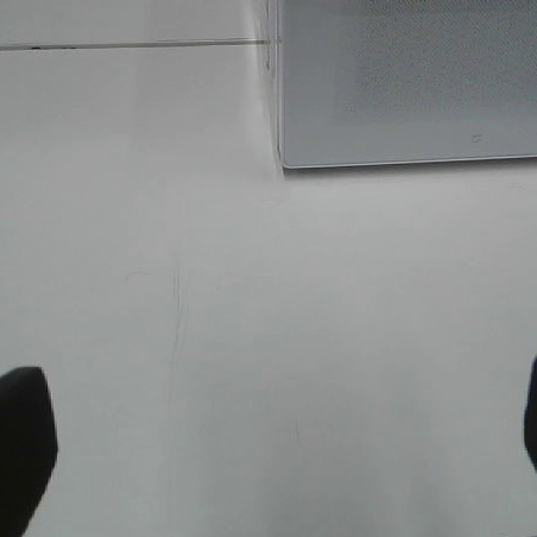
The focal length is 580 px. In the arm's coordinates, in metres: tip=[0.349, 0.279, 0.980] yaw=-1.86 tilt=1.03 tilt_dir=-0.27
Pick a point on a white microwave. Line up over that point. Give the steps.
White microwave: pixel (383, 82)
Going straight down, the gripper lands: below the picture
Error right in the picture: about 0.065 m
Error up in the picture: about 0.341 m
Picture right, in the arm's axes = (cos(yaw), sin(yaw)) = (cos(-1.86), sin(-1.86)) = (-0.285, -0.958)
Picture up, in the arm's axes = (-sin(yaw), cos(yaw)) = (0.958, -0.285)
Move = error right * picture right + error up * picture up = 0.065 * (-0.285, -0.958) + 0.341 * (0.958, -0.285) = (0.308, -0.159) m
Target = tip + move = (0.349, 0.279) + (0.308, -0.159) = (0.657, 0.120) m
Distance to move = sqrt(0.308^2 + (-0.159)^2) = 0.347 m
Lined up before the move (within 0.02 m)? 0.347 >= 0.02, so no
